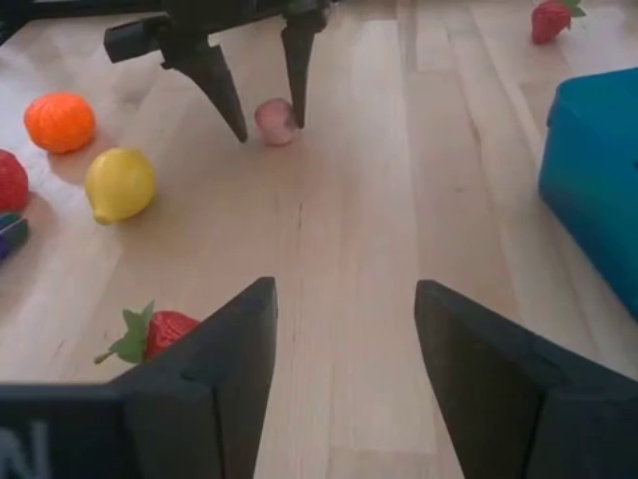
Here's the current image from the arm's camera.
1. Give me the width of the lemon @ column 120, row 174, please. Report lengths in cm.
Around 4.2 centimetres.
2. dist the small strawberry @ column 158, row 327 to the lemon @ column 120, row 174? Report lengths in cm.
Around 11.7 centimetres.
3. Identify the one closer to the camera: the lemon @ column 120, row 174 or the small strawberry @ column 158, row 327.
The small strawberry.
